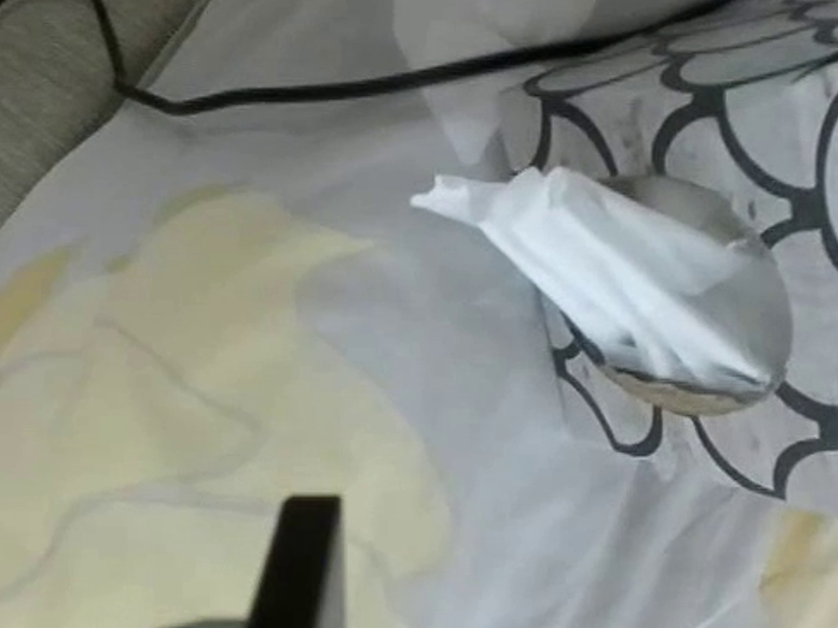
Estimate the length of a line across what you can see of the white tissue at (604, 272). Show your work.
Physical span: about 9.7 cm
Edges: (416, 200), (748, 328)
Span in the image = sqrt((748 - 416)^2 + (328 - 200)^2) = 356 px
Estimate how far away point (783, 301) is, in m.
0.305
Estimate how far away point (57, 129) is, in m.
0.564
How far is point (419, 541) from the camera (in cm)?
38.8
